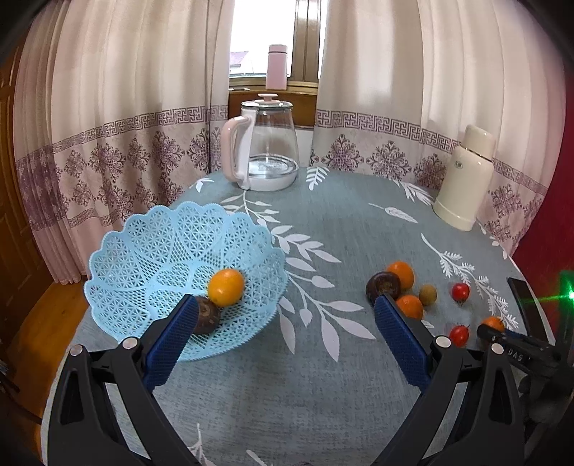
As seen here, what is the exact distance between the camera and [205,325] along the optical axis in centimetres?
18.5

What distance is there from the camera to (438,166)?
0.58 meters

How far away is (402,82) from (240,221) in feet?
1.99

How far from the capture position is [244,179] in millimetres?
452

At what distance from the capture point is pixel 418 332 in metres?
0.07

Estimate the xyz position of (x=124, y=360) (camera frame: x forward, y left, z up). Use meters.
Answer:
(0.052, 0.055, -0.043)

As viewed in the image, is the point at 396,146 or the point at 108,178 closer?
the point at 396,146

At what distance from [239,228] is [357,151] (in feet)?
1.64

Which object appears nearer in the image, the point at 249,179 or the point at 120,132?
the point at 249,179

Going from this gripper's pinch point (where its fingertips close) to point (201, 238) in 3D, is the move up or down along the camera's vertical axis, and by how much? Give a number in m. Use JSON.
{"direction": "up", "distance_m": 0.030}

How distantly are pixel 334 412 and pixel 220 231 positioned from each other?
0.25 meters

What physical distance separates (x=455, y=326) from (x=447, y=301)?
4.3cm

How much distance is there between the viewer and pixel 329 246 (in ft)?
1.07

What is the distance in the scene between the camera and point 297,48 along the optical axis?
57.5 cm

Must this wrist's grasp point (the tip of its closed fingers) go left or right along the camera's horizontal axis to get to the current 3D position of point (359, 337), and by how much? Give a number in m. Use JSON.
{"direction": "right", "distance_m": 0.079}

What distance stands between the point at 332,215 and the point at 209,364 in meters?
0.32

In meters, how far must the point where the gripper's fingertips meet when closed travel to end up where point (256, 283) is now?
0.12

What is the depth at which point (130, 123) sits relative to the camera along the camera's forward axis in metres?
0.55

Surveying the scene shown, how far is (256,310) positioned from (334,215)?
248mm

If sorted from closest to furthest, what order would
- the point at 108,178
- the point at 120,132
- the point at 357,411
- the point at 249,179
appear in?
the point at 357,411
the point at 249,179
the point at 120,132
the point at 108,178

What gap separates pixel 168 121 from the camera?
55.2 centimetres

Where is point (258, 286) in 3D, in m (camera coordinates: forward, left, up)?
(0.236, 0.028, -0.056)

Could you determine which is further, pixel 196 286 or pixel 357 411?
pixel 196 286

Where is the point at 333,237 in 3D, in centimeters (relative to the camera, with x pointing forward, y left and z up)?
(34.6, -7.8, -0.4)

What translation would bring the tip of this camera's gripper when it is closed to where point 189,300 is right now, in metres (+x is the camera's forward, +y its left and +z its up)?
(-0.029, 0.048, 0.001)

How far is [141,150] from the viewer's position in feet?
1.89

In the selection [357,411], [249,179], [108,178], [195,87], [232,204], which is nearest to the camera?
[357,411]
